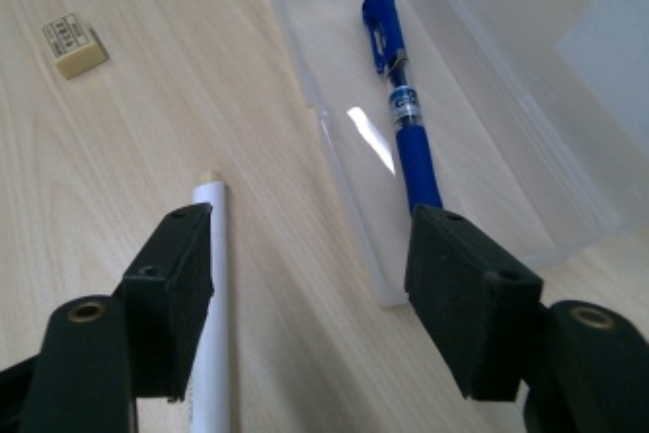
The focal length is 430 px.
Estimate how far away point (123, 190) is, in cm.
18.0
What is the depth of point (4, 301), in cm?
16.1
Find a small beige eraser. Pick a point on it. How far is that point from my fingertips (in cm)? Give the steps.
Where the fingertips would meet: pixel (301, 227), depth ≈ 11.2 cm
Small beige eraser: pixel (75, 45), depth ≈ 20.8 cm
Forward = object depth − fingertip depth = 20.8 − 11.2 = 9.6 cm
Right of the fingertips ≈ -10.4 cm
Down from the fingertips ≈ -8.4 cm
Total distance = √(forward² + right² + down²) = √(9.6² + (-10.4)² + (-8.4)²) = 16.5 cm
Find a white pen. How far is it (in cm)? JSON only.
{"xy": [209, 373], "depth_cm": 13.3}
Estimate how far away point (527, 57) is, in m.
0.157
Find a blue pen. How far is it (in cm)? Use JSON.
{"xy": [379, 2], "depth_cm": 20.2}
